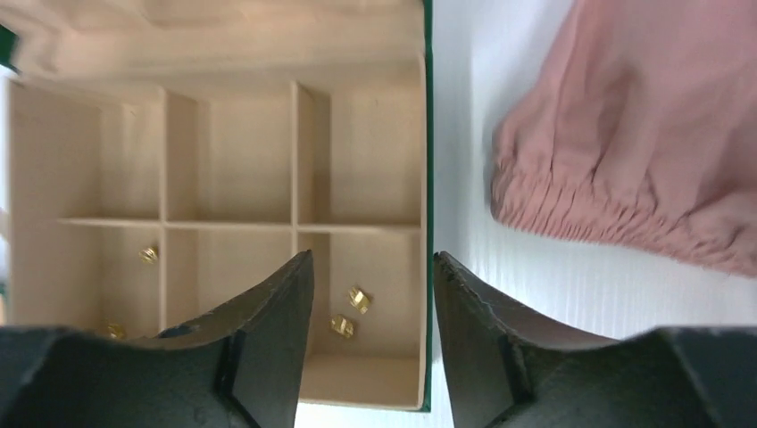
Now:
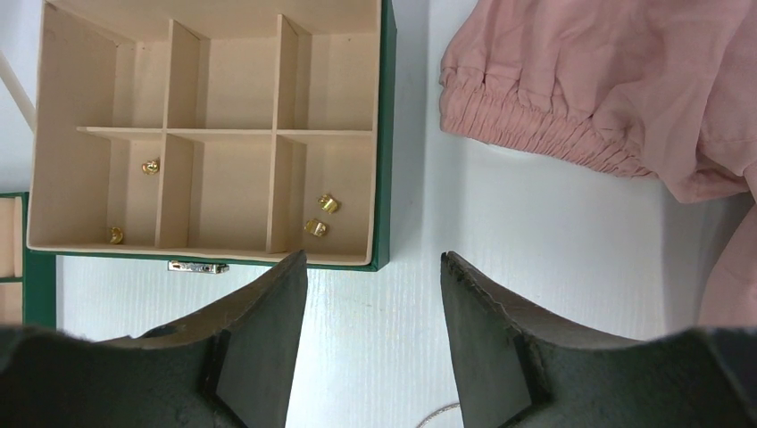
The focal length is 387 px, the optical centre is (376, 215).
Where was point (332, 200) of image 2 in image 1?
[362, 293]
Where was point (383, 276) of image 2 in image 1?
hidden
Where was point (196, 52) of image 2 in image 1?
[195, 119]
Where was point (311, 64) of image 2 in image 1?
[332, 133]
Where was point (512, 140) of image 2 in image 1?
[583, 233]
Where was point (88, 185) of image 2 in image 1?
[77, 284]
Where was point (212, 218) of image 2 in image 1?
hidden
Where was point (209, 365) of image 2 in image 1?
on the gripper
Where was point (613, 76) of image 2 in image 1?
[724, 170]
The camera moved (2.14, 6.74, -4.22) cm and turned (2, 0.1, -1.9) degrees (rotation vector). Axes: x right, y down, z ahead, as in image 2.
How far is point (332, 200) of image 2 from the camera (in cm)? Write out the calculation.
In image 1: (362, 293)
Lens distortion: small
Corrected for the turn = (362, 293) rotated by (-2, -0.1, 1.9) degrees = (358, 307)
Disparity in y = 307 - 200 = 107 px
Pixels from centre = 307 - 215 = 92 px
Depth = (focal length * move down - pixels from centre * move ahead) / disparity = (387 * 6.74 - 92 * (-4.22)) / 107 = (2608.38 - (-388.24)) / 107 = 2996.62 / 107 = 28.0 cm
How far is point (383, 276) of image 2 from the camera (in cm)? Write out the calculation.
In image 1: hidden, so can't triangulate
Depth by eye ≈ 27.4 cm
